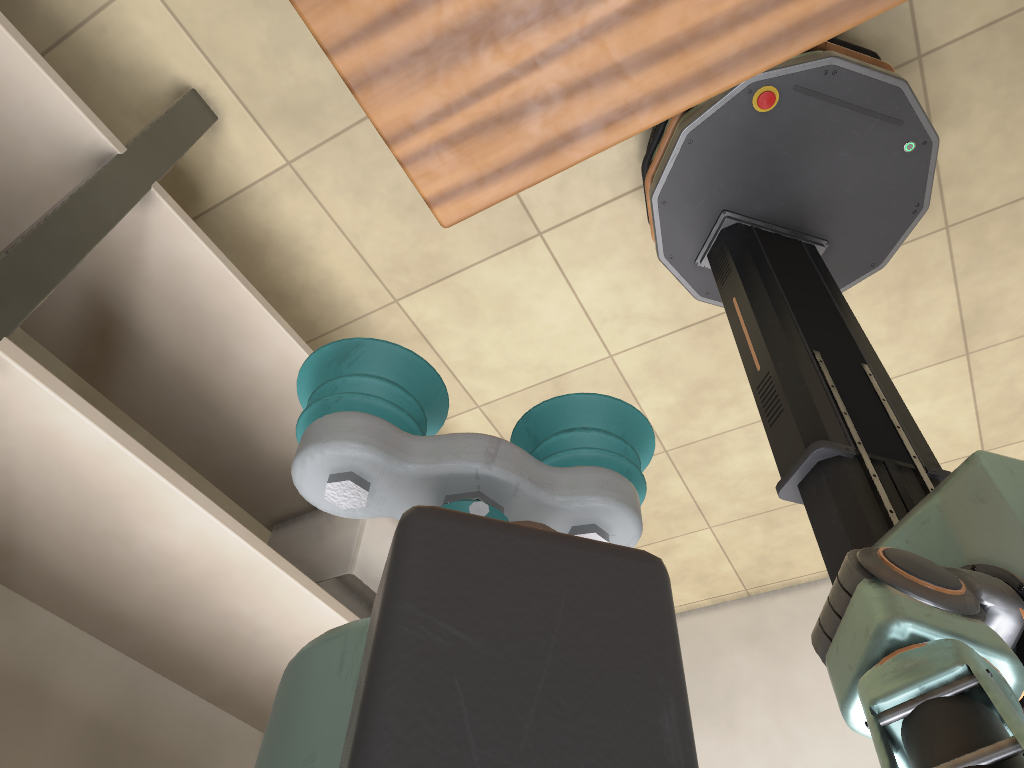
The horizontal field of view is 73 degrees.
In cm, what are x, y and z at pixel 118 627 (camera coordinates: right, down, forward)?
(-82.0, 50.8, 144.6)

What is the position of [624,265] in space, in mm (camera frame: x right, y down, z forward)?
(296, -311, 1822)

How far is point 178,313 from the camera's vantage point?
1.526 meters

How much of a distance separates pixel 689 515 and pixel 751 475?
281mm

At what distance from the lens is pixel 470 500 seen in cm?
12.9

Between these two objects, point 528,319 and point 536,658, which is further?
point 528,319

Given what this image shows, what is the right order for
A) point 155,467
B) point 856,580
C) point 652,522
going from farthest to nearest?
1. point 652,522
2. point 155,467
3. point 856,580

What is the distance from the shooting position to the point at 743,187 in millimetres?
1400

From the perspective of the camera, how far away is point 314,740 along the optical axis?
3.24 inches

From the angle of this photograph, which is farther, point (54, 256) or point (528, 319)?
point (528, 319)

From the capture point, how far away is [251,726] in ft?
5.743

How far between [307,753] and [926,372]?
2.296 m

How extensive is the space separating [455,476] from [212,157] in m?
1.787

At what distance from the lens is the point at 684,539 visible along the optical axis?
8.477 ft

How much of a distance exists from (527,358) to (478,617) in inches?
77.86

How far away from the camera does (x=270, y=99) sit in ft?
5.161

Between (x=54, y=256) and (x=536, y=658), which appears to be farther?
(x=54, y=256)

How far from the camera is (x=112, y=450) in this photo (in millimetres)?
1082

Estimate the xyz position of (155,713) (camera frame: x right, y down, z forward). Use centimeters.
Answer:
(-86.9, 80.3, 169.0)

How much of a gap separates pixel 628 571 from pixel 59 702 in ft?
6.130

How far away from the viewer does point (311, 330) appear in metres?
2.004

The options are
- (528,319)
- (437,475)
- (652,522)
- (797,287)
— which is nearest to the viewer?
(437,475)

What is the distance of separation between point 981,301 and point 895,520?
131.3 cm
